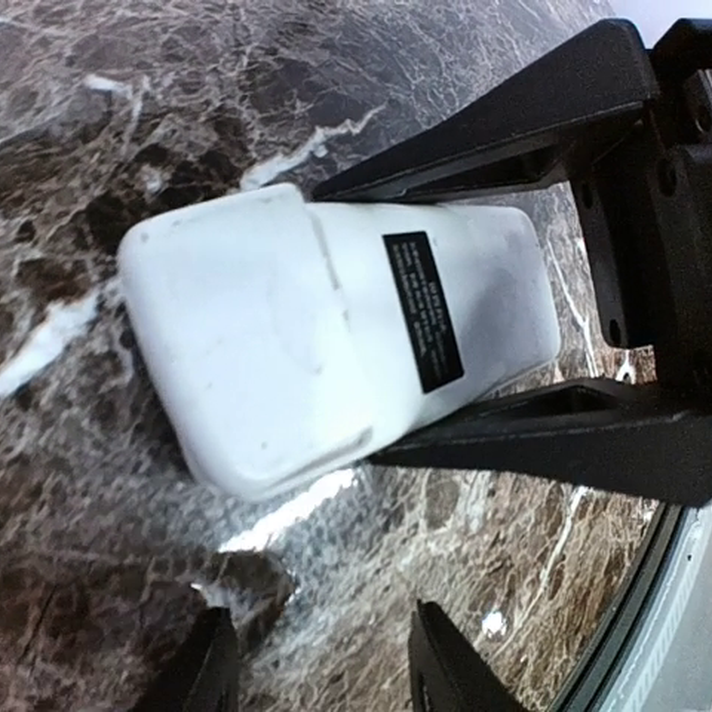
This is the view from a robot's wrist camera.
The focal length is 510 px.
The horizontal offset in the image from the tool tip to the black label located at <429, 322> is 1.0 inches right.
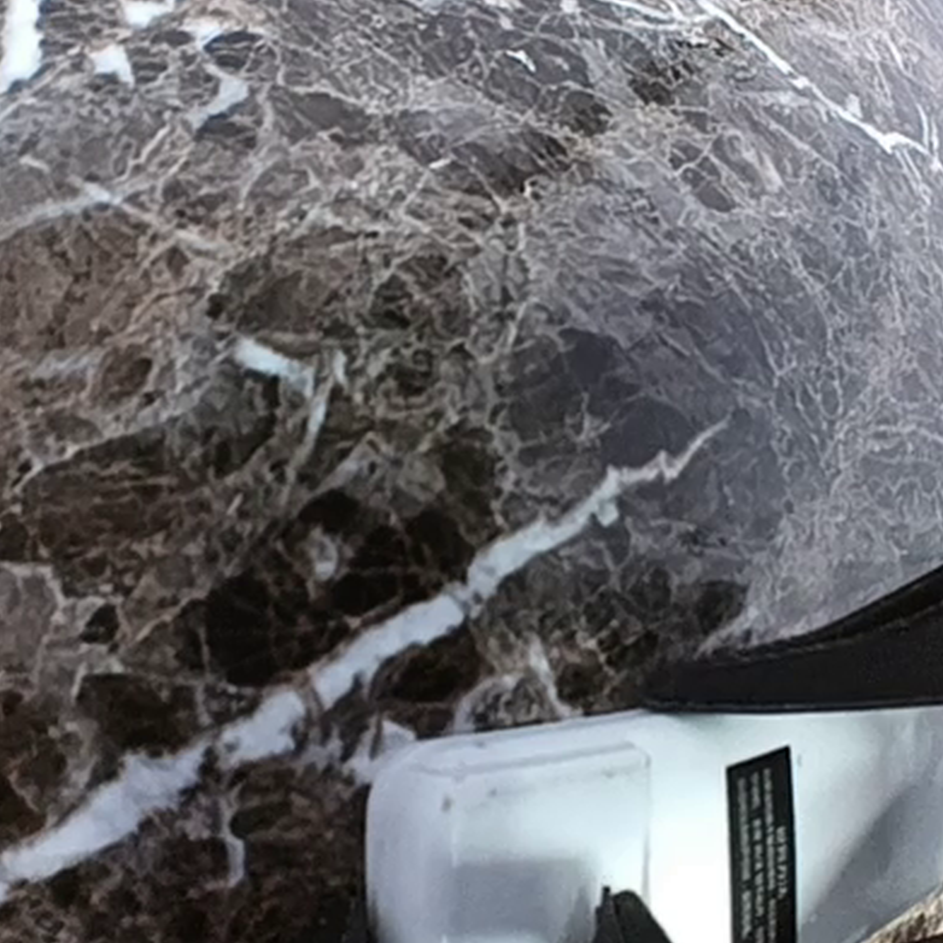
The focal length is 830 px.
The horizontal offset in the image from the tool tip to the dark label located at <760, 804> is 1.7 inches right.
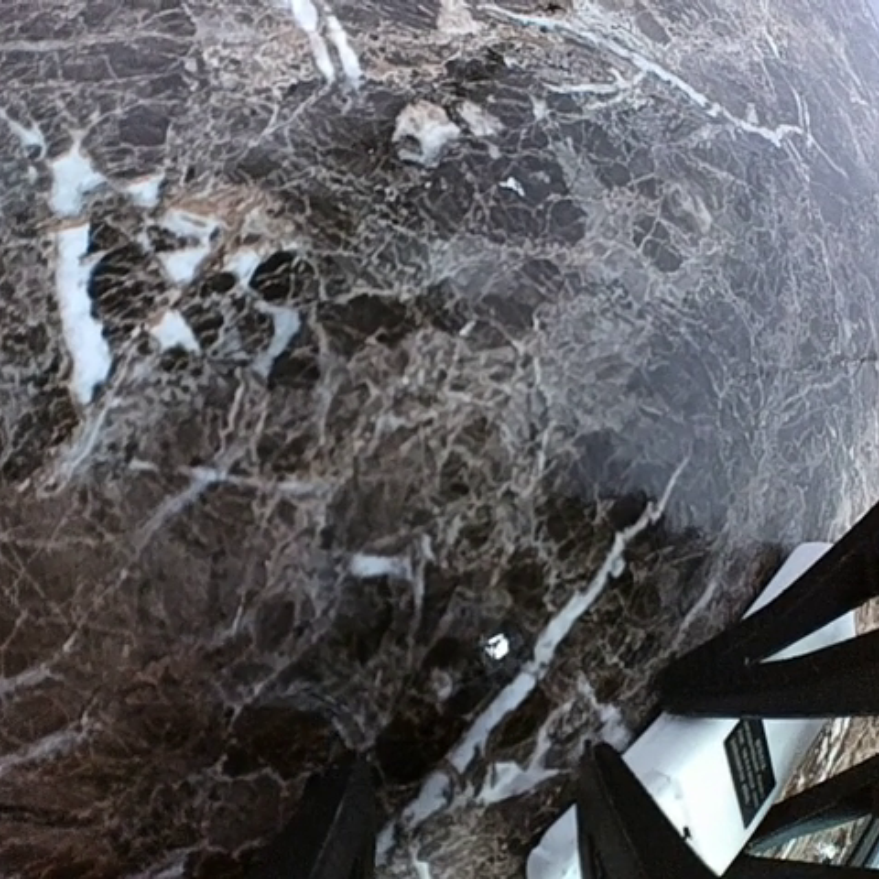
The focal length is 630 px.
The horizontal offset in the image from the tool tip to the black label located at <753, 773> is 2.9 inches right.
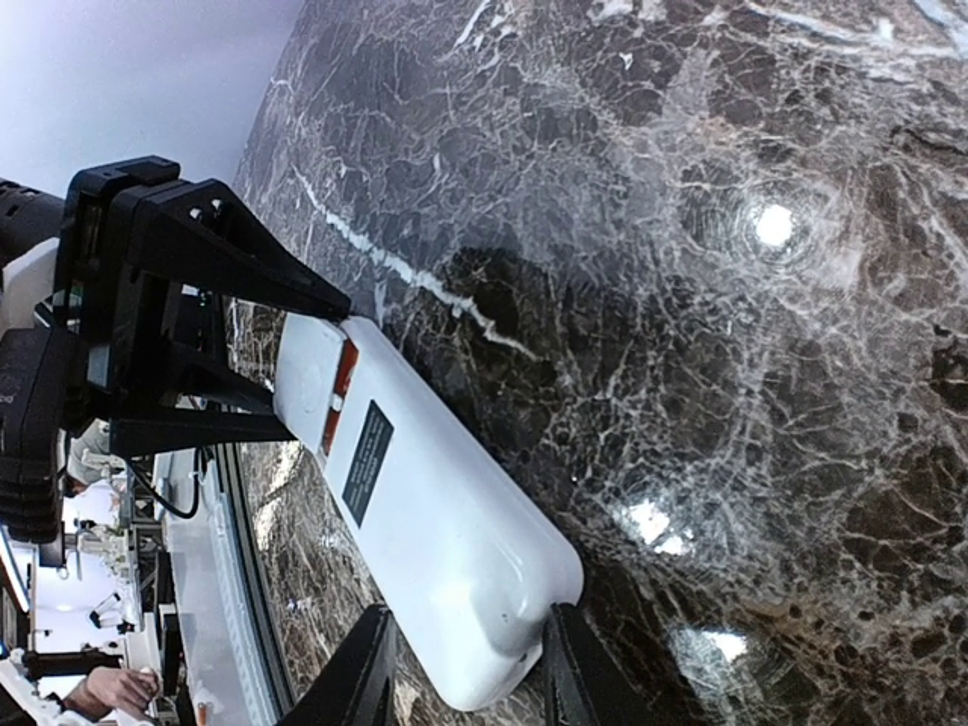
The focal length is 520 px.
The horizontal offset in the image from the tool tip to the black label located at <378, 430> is 1.0 inches left.
